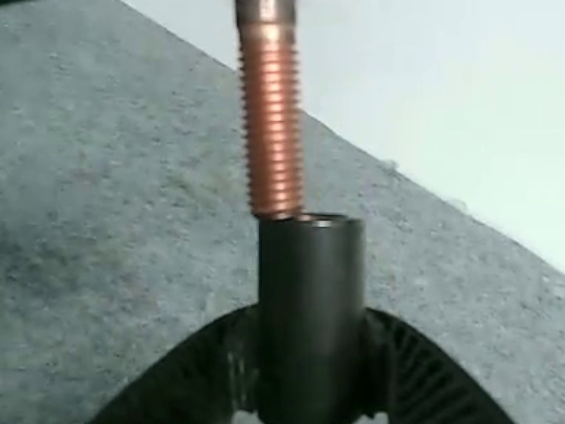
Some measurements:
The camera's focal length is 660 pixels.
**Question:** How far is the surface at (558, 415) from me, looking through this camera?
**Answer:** About 0.331m.

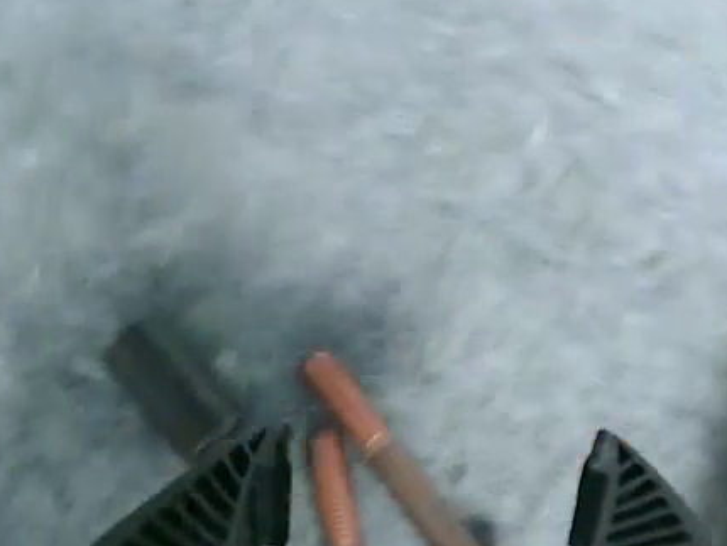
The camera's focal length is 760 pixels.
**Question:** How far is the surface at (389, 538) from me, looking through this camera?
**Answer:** About 0.178m.

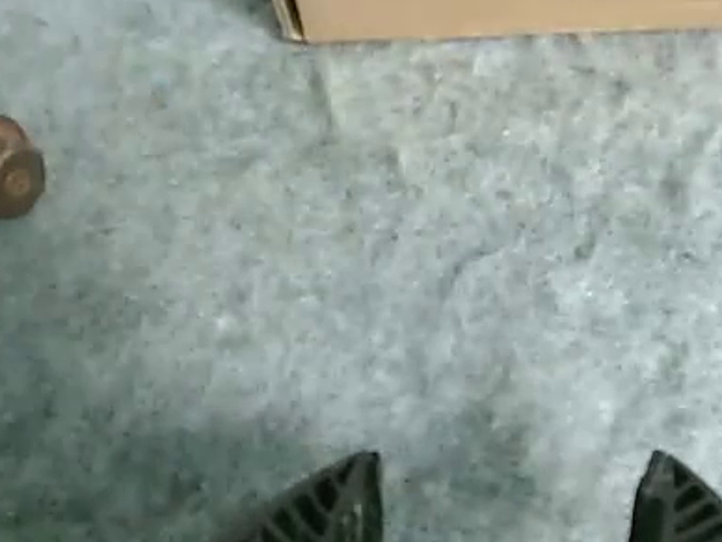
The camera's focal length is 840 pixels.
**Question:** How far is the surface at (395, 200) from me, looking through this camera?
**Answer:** About 0.161m.

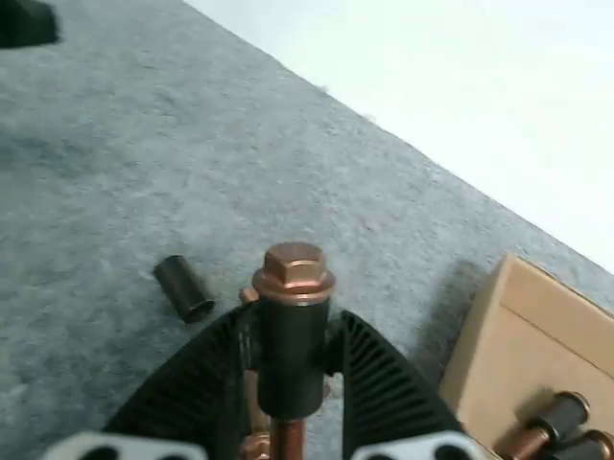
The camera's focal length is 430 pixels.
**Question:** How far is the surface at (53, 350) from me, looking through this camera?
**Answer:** About 0.190m.

